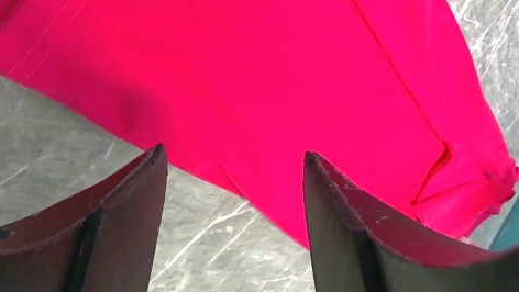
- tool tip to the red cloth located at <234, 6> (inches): 5.4
